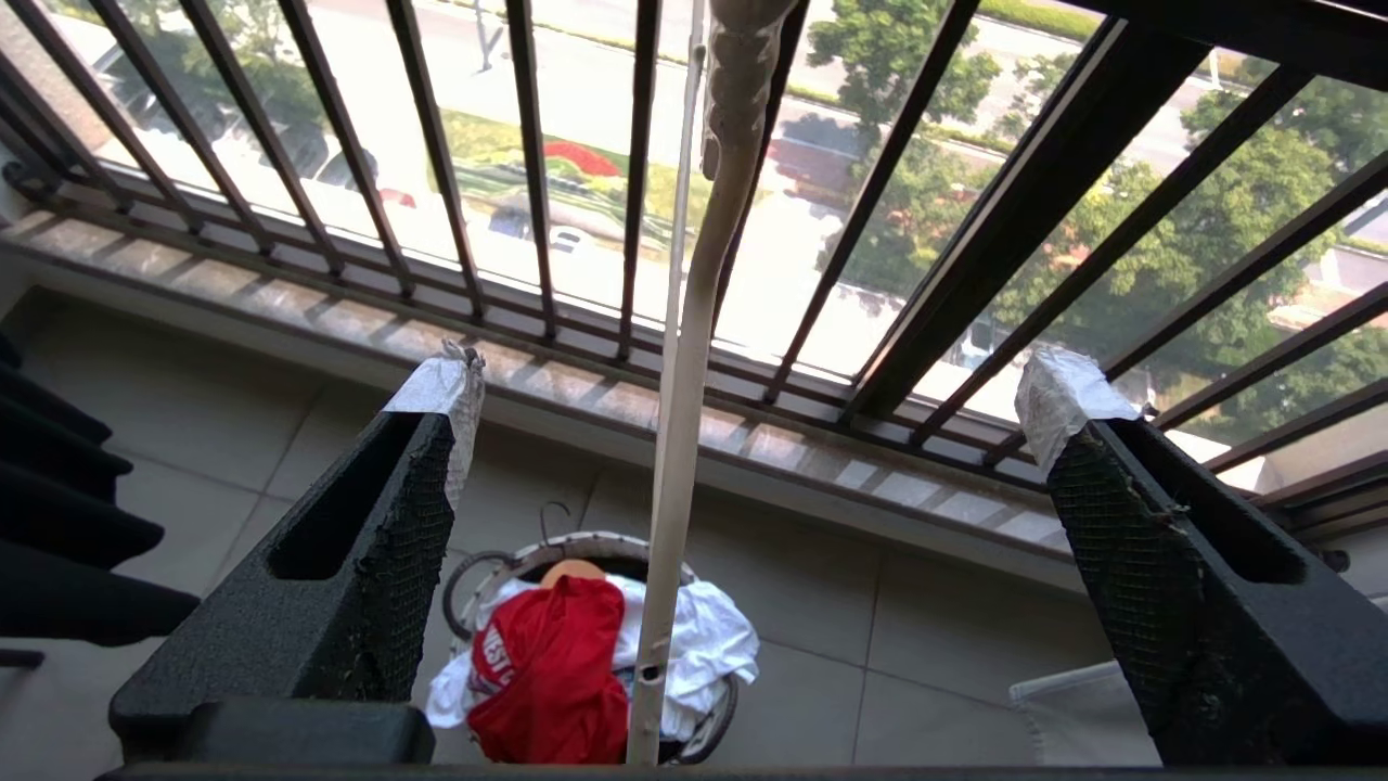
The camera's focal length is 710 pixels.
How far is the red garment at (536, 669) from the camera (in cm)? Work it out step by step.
Actual size: about 17.1 cm
Edge pixels: (474, 669), (611, 669)
Size in the image = 611 - 474 = 137 px
Distance from the camera = focal length * actual size / size in the image = 710 * 17.1 / 137 = 88.6 cm
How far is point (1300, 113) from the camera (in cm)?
55.3
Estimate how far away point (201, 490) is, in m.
1.313
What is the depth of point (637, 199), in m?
0.836
